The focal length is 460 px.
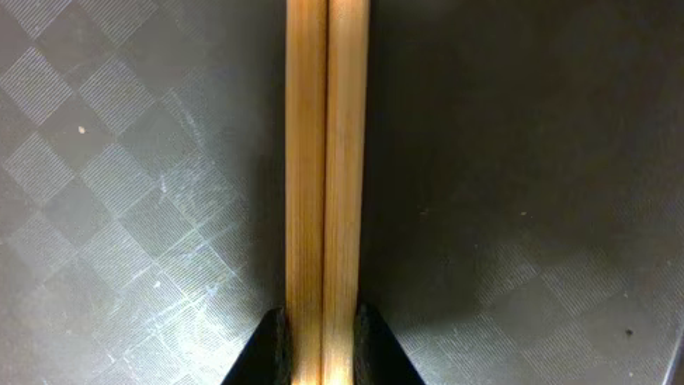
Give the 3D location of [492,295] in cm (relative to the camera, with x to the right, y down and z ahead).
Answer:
(3.0, 2.1, 9.5)

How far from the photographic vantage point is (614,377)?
9.8 centimetres

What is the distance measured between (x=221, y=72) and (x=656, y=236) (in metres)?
0.090

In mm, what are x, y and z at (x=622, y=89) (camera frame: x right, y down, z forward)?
(50, -19, 85)

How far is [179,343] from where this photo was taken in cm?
10.2

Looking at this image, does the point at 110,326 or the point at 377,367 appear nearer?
the point at 377,367

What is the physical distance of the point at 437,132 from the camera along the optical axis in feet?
0.288

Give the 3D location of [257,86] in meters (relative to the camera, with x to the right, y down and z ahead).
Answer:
(-0.016, -0.021, 0.087)

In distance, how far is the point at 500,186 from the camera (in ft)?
0.295

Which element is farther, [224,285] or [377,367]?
[224,285]

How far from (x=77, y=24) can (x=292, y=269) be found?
65mm

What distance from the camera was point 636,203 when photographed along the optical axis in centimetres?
9.0

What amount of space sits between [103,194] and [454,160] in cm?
7.3

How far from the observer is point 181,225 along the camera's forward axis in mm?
95

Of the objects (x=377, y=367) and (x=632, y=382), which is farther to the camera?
(x=632, y=382)

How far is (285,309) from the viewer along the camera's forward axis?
0.315ft

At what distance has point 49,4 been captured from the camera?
0.278 feet

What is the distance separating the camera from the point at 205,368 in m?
0.103

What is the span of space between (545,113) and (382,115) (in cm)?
3.0

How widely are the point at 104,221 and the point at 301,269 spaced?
0.145ft

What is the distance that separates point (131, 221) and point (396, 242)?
0.185 ft
